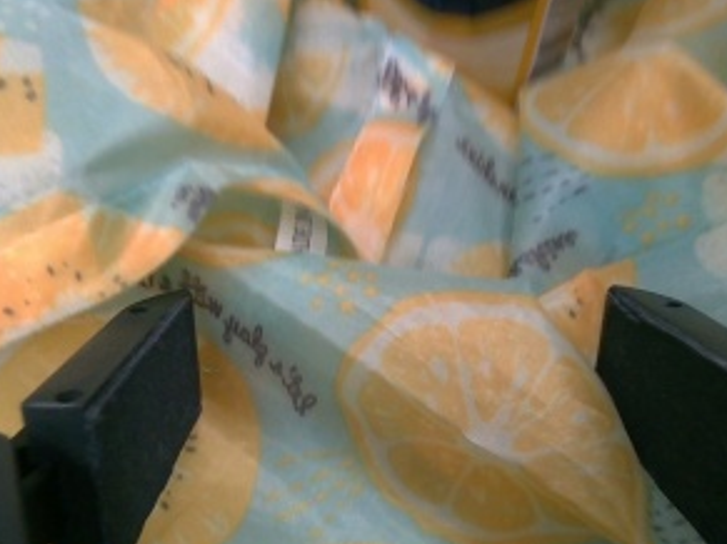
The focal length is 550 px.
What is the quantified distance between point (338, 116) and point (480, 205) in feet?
0.13

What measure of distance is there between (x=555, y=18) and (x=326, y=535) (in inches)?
4.51

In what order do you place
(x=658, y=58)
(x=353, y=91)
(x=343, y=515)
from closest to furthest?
(x=343, y=515), (x=658, y=58), (x=353, y=91)

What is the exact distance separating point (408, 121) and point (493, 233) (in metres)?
0.03

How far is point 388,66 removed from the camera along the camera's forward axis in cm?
12.3

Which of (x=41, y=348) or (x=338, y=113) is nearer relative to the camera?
(x=41, y=348)

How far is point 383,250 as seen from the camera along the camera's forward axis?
10.7 cm

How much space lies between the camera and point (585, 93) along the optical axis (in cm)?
10.6

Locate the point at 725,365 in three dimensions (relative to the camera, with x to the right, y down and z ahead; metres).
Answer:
(0.041, 0.011, 0.062)

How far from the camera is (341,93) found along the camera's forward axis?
0.408 feet

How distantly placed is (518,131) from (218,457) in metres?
0.09

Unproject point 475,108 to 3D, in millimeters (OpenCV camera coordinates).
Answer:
(24, -35, 118)

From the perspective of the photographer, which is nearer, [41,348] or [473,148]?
[41,348]

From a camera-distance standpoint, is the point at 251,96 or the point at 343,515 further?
the point at 251,96

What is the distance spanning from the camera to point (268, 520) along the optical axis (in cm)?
7.1

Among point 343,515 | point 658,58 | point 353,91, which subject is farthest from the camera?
point 353,91

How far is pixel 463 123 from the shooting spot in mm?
116

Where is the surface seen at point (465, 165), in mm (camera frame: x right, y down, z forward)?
(21, -22, 112)

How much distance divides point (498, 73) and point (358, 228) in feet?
0.16

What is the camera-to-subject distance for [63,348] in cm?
7.4

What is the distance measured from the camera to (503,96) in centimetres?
12.2

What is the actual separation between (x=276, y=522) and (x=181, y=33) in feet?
0.31

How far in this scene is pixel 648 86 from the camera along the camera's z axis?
0.10 meters
